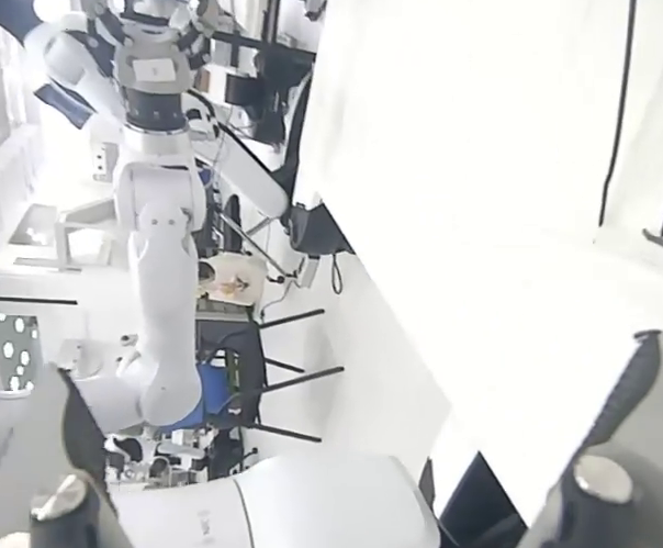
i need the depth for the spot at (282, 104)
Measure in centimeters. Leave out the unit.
314.4

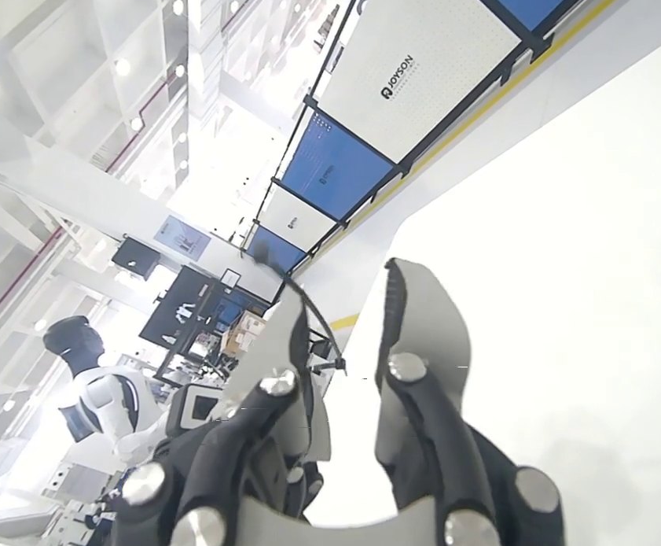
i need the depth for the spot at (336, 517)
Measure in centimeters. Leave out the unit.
41.4

